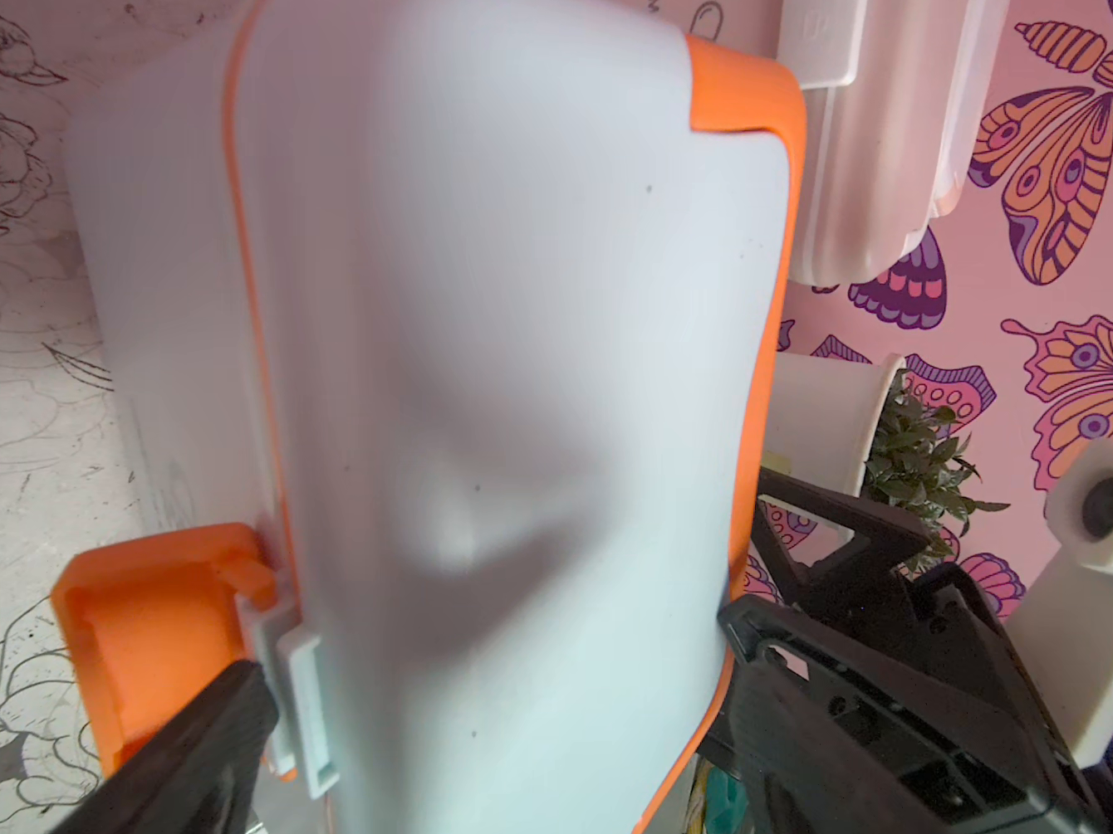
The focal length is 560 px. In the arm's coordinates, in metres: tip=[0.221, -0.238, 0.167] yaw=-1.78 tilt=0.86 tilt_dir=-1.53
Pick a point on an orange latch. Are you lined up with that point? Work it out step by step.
Orange latch: at (149, 633)
Going straight down, the gripper lands at: (504, 693)
Offset right in the picture ≈ -0.040 m
Offset up in the picture ≈ 0.013 m
Picture right, in the arm's axes = (cos(yaw), sin(yaw)) = (cos(-1.78), sin(-1.78)) = (-0.208, -0.978)
Picture up, in the arm's axes = (-sin(yaw), cos(yaw)) = (0.978, -0.208)
Move = offset right × picture right + offset up × picture up = -0.040 × (-0.208, -0.978) + 0.013 × (0.978, -0.208) = (0.021, 0.036) m
New position = tip + move = (0.221, -0.238) + (0.021, 0.036) = (0.242, -0.202) m
Length of the move = √(0.021² + 0.036²) = 0.042 m
Lined up (within 0.02 m)? 0.042 ≥ 0.02, so no
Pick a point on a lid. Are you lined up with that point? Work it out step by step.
Lid: at (512, 321)
Going straight down, the gripper lands at: (504, 693)
Offset right in the picture ≈ -0.001 m
Offset up in the picture ≈ 0.060 m
Picture right, in the arm's axes = (cos(yaw), sin(yaw)) = (cos(-1.78), sin(-1.78)) = (-0.208, -0.978)
Picture up, in the arm's axes = (-sin(yaw), cos(yaw)) = (0.978, -0.208)
Move = offset right × picture right + offset up × picture up = -0.001 × (-0.208, -0.978) + 0.060 × (0.978, -0.208) = (0.059, -0.012) m
New position = tip + move = (0.221, -0.238) + (0.059, -0.012) = (0.280, -0.250) m
Length of the move = √(0.059² + (-0.012)²) = 0.060 m
Lined up (within 0.02 m)? 0.060 ≥ 0.02, so no
